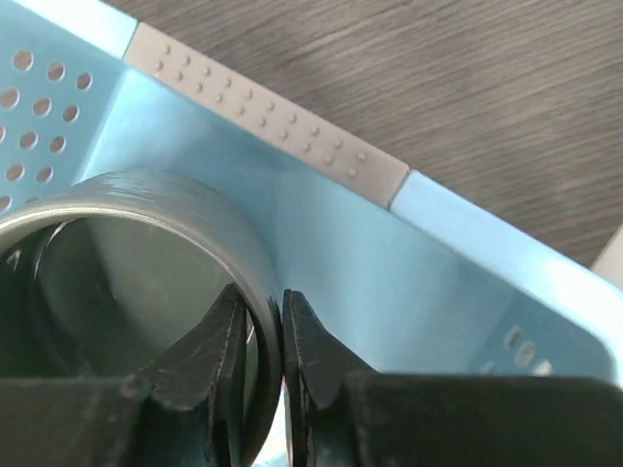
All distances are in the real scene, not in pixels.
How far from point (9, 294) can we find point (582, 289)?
0.157 m

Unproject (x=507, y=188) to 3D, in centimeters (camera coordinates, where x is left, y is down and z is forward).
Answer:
(-7.3, -1.7, 18.6)

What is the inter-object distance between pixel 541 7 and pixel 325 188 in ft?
0.332

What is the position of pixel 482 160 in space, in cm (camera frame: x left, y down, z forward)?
(-6.4, -2.8, 18.7)

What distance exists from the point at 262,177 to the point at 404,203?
0.101 m

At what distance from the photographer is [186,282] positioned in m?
0.168

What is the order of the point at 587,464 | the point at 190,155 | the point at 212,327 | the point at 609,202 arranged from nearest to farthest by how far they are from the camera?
1. the point at 587,464
2. the point at 212,327
3. the point at 609,202
4. the point at 190,155

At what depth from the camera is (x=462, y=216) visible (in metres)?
0.108

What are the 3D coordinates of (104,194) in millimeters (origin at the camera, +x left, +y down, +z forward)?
(54, -10, 119)

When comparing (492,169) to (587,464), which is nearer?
(587,464)

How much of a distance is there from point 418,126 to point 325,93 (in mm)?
40

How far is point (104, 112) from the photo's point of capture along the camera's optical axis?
0.211 metres

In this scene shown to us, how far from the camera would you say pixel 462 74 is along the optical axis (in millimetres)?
186

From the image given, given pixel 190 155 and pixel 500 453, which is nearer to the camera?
pixel 500 453

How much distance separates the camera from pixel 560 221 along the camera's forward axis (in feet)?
0.601

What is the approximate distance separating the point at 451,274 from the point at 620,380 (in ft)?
0.283

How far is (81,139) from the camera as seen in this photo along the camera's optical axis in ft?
0.684

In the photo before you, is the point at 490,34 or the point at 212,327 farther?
the point at 490,34

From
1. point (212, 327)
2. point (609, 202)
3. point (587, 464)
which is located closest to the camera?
point (587, 464)

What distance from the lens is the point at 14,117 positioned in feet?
0.564

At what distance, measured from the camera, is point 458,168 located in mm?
189

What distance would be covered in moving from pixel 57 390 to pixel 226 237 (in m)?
0.094

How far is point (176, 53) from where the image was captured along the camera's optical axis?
11.9cm
